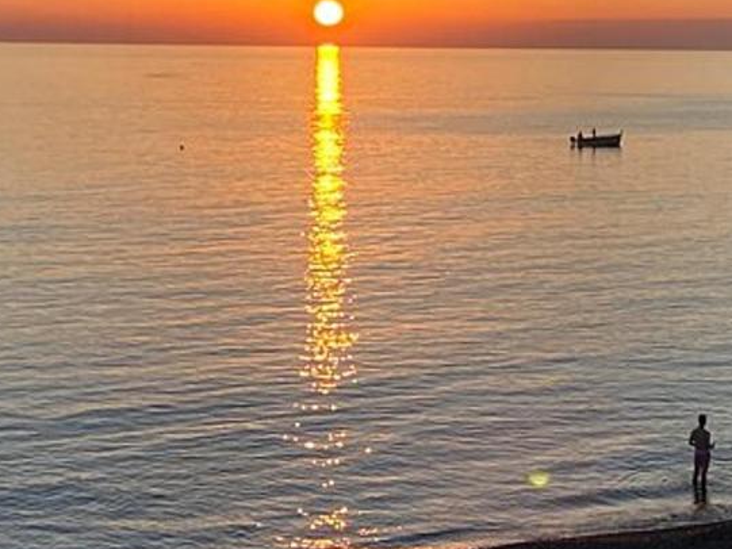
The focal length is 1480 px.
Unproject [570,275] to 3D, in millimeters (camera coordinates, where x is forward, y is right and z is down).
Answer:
(63140, 8715, 29)

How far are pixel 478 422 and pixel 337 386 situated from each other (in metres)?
5.73

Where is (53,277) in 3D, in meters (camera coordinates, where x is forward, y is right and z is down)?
(60.75, -12.66, 0.12)

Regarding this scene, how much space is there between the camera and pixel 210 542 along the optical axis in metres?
27.6

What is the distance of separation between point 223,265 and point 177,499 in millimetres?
36018

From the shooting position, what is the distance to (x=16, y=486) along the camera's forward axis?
3102 cm

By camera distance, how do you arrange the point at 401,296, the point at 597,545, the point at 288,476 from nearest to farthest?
the point at 597,545 < the point at 288,476 < the point at 401,296

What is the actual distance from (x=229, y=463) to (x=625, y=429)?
9.80 metres

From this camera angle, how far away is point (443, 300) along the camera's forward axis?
5605 centimetres

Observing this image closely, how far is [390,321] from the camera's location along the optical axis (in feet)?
170

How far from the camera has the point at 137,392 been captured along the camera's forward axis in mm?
39984

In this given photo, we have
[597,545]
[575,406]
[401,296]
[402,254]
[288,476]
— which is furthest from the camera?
[402,254]

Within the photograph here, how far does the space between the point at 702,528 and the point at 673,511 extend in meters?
2.06

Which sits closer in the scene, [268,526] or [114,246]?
[268,526]

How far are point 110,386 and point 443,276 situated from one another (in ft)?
79.7

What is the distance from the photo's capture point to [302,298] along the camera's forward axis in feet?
185

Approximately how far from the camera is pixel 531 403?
128ft

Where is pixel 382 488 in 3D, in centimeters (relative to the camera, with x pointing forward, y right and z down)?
(3110, 35, 444)

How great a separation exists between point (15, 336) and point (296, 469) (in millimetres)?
18390

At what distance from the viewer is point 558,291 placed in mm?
58639

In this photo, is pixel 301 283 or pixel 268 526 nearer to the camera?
pixel 268 526

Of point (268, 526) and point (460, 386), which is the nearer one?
point (268, 526)

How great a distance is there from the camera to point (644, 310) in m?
53.7
